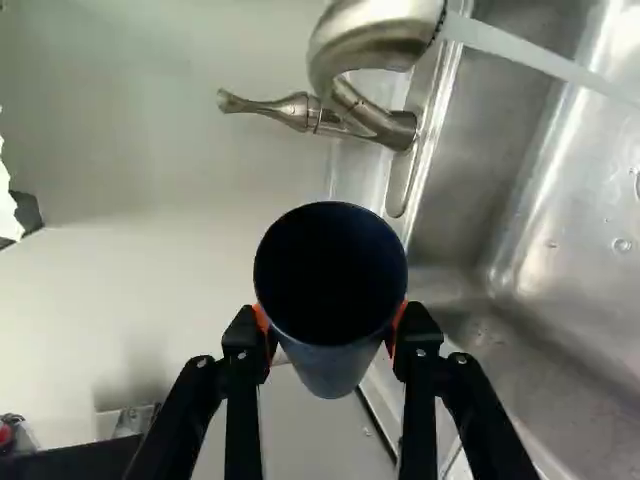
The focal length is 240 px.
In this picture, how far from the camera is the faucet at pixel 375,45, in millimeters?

The depth is 133 mm.

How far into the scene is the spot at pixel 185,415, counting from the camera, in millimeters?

Depth: 96 mm.

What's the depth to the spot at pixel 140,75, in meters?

Estimated at 0.316 m.

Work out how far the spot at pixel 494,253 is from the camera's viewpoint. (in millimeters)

Around 422 mm.

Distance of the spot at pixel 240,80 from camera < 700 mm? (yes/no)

Yes.

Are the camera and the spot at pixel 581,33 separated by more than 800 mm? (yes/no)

No.

